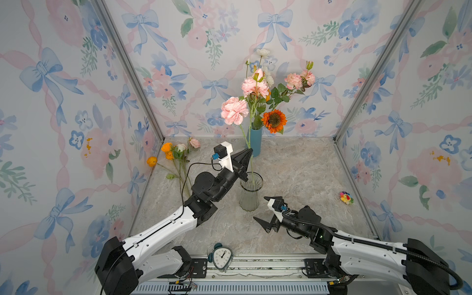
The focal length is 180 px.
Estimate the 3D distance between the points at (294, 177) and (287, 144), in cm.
25.3
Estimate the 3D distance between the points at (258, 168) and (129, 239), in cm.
75.6
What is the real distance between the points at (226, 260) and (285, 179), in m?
0.52
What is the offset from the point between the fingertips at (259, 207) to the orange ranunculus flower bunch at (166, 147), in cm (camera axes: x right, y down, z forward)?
-52.1, -26.0, 37.2
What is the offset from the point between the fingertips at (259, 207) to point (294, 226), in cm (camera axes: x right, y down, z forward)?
11.8, 4.6, -8.7
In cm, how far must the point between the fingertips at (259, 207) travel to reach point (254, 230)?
18.2
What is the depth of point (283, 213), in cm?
68.0
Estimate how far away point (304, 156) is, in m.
1.14
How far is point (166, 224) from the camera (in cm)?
48.1
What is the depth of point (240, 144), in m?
1.20
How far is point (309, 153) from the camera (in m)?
1.16
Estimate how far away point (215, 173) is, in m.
1.06
